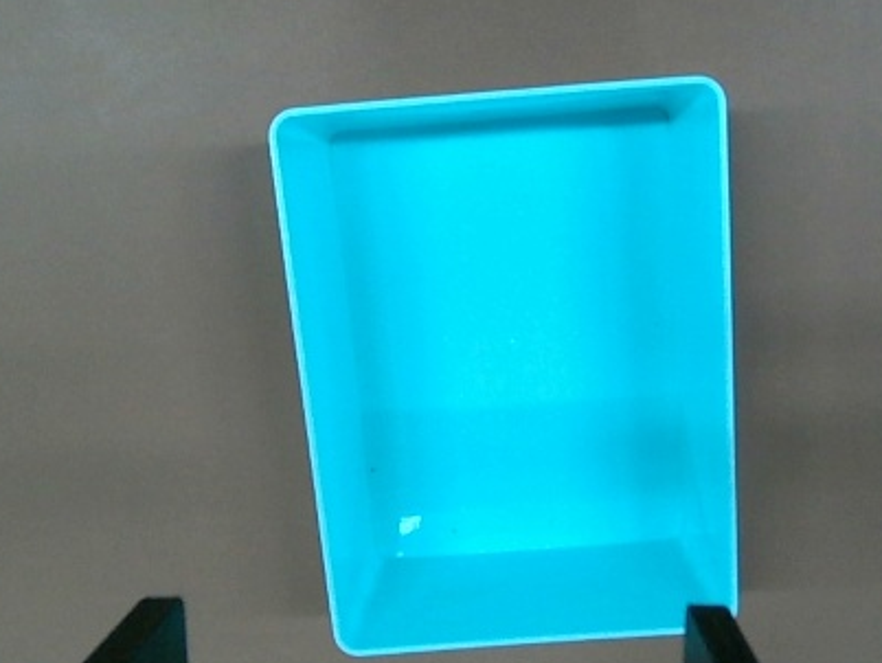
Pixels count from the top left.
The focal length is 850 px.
Operator: by how far is the turquoise bin located at [505, 260] above or below the gripper axis in the wrist cam image
[inches]
Robot: From the hand camera's perspective, the turquoise bin located at [505, 260] is offset from the gripper centerline by 2 inches up.
Operator: Would the gripper have to move left or right to meet the turquoise bin located at [505, 260]?
Robot: To center on the turquoise bin located at [505, 260], the arm must translate right.
Operator: Would the hand remain short of the turquoise bin located at [505, 260] following a 6.6 inches forward move along its axis?
Robot: Yes.
